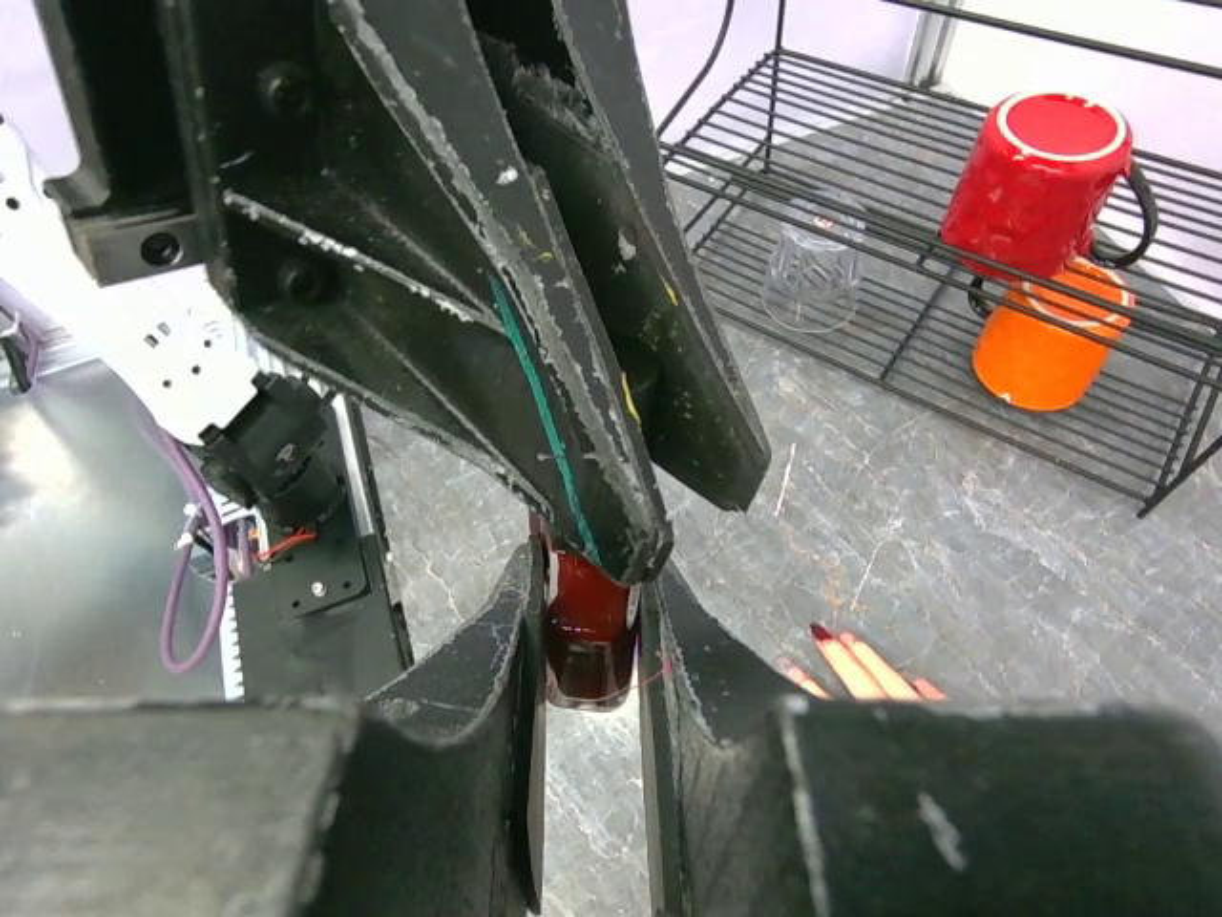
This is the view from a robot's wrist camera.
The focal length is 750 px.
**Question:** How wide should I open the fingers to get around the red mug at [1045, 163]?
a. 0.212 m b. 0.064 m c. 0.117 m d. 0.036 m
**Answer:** c

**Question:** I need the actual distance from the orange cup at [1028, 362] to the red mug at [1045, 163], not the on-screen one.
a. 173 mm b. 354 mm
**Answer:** a

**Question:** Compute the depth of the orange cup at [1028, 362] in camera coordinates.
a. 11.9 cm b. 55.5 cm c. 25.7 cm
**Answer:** b

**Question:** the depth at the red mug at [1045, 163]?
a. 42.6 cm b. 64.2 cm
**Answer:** a

